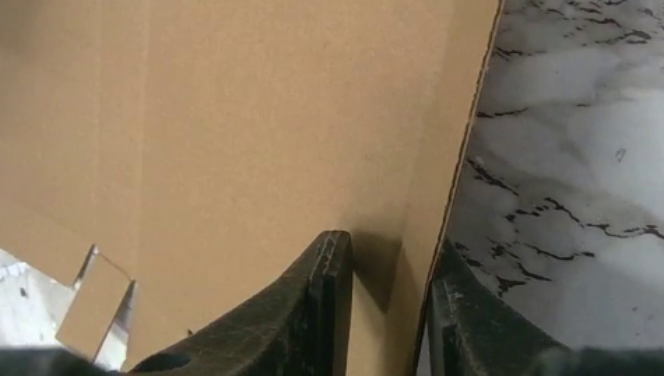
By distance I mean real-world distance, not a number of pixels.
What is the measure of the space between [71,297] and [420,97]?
0.222 m

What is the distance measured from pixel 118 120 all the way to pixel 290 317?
16.1 centimetres

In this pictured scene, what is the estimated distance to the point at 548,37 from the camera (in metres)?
0.130

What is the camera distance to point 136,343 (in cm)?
25.7

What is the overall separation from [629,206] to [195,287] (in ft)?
0.493

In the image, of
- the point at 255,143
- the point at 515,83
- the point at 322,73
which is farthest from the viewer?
the point at 255,143

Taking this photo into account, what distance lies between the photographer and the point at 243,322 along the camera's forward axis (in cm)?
9.2

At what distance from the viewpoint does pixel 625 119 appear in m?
0.123

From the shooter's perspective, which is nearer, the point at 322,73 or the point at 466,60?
the point at 466,60

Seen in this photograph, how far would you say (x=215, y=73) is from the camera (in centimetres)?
19.2

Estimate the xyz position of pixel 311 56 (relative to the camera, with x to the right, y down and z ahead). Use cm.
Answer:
(-0.5, -3.6, 16.7)

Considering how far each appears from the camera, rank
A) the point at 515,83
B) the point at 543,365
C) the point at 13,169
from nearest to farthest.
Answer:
the point at 543,365, the point at 515,83, the point at 13,169

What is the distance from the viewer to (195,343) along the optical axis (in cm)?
8.5

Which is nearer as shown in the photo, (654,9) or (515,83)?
(654,9)

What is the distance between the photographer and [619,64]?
12.1 centimetres

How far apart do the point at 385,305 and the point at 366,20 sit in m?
0.076

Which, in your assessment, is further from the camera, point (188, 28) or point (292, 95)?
point (188, 28)

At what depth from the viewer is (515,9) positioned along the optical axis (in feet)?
0.437

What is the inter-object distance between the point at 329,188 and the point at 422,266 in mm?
35

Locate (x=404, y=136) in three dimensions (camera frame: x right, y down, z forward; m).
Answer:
(0.019, -0.013, 0.153)

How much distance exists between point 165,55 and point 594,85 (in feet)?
0.455

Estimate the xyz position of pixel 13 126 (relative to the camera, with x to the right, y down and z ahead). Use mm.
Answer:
(-138, -27, 284)

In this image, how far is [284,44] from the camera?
172 millimetres
